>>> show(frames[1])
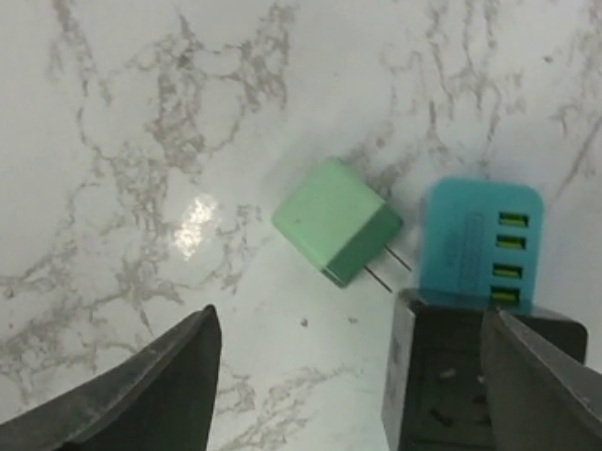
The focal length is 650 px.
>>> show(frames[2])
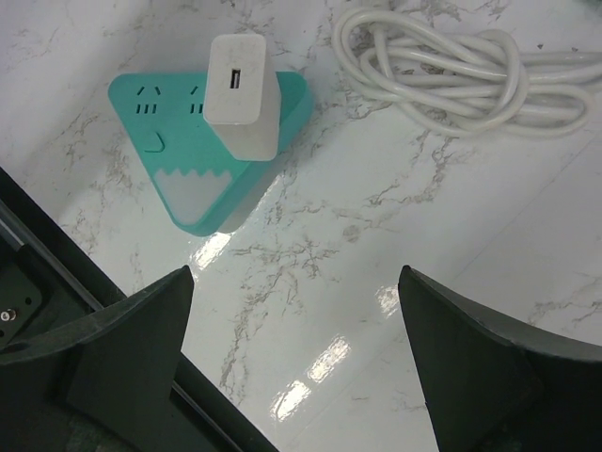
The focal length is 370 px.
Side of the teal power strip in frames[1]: right.
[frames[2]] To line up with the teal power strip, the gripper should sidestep left.
